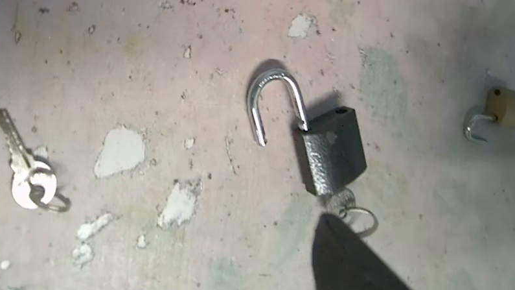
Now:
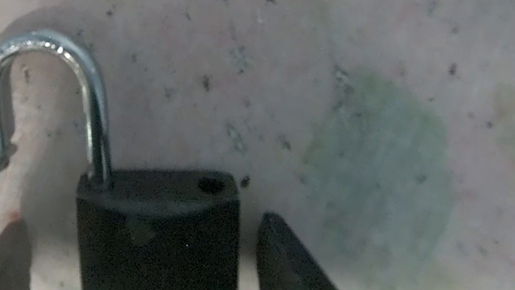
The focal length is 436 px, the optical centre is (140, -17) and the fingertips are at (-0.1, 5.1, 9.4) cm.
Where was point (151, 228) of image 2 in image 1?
[334, 133]
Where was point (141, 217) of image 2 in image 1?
[330, 131]
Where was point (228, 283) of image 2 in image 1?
[361, 146]
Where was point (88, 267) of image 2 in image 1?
[316, 164]
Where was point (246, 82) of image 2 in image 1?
[334, 67]
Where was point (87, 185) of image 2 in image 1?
[303, 131]
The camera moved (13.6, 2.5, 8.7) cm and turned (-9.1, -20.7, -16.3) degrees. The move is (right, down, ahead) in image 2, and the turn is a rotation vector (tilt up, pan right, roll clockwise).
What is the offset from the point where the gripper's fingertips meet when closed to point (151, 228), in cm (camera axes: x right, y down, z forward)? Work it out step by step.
In image 1: (334, 133)
Lens distortion: small
Corrected for the turn = (334, 133) rotated by (9.1, 20.7, 16.3) degrees = (491, 167)
Disparity in x = 491 − 151 = 340 px
Pixels from centre = 491 − 140 = 351 px
Depth = (focal length × move right − pixels from centre × move ahead) / disparity = (436 × 13.6 − 351 × 8.7) / 340 = (5929.6 − 3053.7) / 340 = 2875.9 / 340 = 8.5 cm
Right of the camera ≈ 0.2 cm
Down from the camera ≈ 4.4 cm
From the fingertips = (right, down, depth) − fingertips = (0.2, 4.4, 8.5) − (-0.1, 5.1, 9.4) = (0.3, -0.7, -0.9) cm
Between the fingers? maybe
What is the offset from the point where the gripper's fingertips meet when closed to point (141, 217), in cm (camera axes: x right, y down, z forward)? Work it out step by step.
In image 1: (330, 131)
Lens distortion: small
Corrected for the turn = (330, 131) rotated by (9.1, 20.7, 16.3) degrees = (487, 163)
Disparity in x = 487 − 141 = 346 px
Pixels from centre = 487 − 140 = 347 px
Depth = (focal length × move right − pixels from centre × move ahead) / disparity = (436 × 13.6 − 347 × 8.7) / 346 = (5929.6 − 3018.9) / 346 = 2910.7 / 346 = 8.4 cm
Right of the camera ≈ 0.0 cm
Down from the camera ≈ 4.2 cm
From the fingertips = (right, down, depth) − fingertips = (0.0, 4.2, 8.4) − (-0.1, 5.1, 9.4) = (0.1, -0.9, -1.0) cm
Between the fingers? maybe
